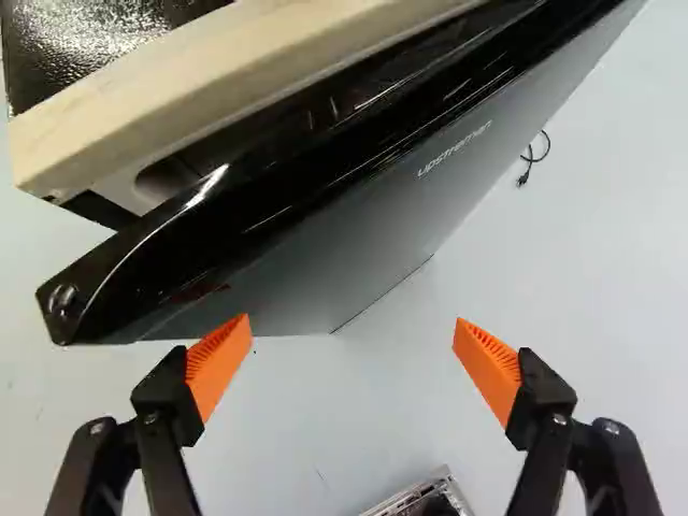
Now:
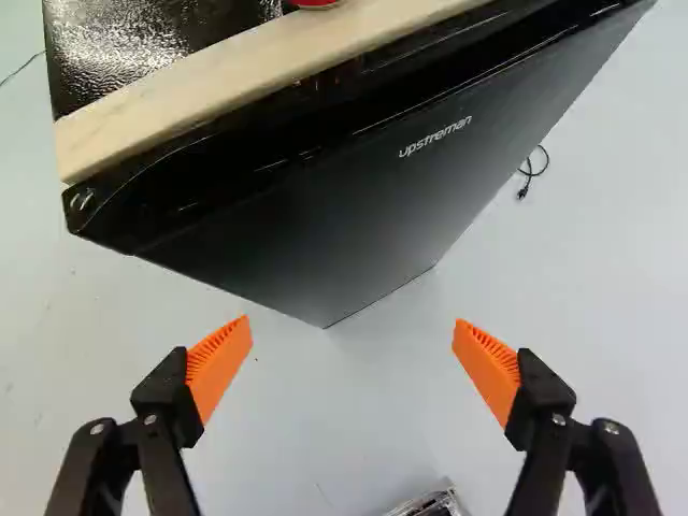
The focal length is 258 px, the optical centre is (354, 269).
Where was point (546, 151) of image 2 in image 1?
[548, 135]
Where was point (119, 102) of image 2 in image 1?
[76, 97]
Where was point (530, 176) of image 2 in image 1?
[531, 162]
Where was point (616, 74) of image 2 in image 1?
[620, 55]
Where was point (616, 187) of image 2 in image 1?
[618, 173]
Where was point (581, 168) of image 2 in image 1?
[582, 153]
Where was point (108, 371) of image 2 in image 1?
[106, 367]
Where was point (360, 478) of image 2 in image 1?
[360, 467]
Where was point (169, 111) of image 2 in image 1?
[129, 104]
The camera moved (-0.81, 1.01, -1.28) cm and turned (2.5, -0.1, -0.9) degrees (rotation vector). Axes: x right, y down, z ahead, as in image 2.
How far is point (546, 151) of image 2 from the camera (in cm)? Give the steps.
Same point in image 1: (548, 135)
Lens distortion: small
Without the rotation = (548, 135) rotated by (-2.5, 0.1, 0.9) degrees = (547, 152)
Shift in x = 547 − 546 = 1 px, too small to triangulate
Depth ≈ 109.1 cm
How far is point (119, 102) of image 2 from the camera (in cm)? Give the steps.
Same point in image 1: (76, 97)
Lens distortion: too large to triangulate
Depth ≈ 15.0 cm
